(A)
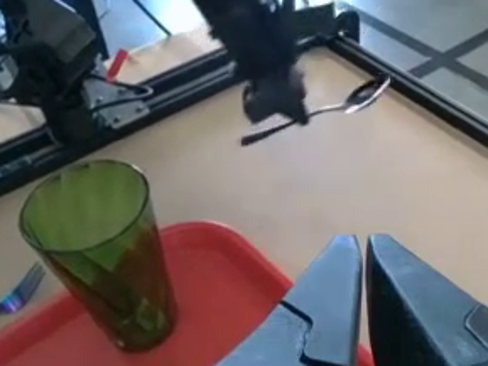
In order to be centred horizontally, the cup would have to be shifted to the right.
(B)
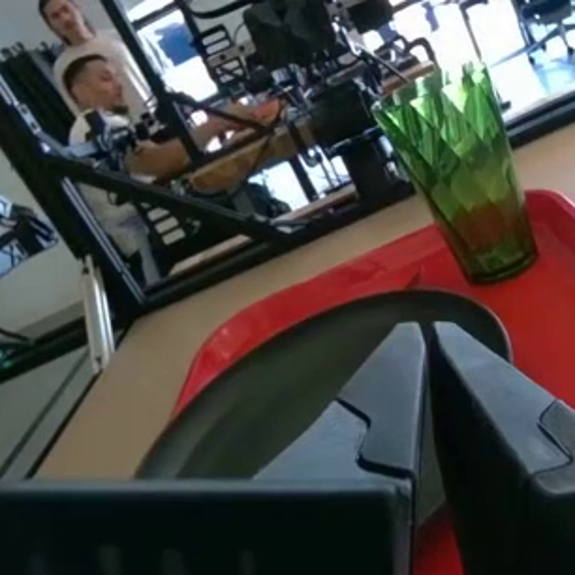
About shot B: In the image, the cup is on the right.
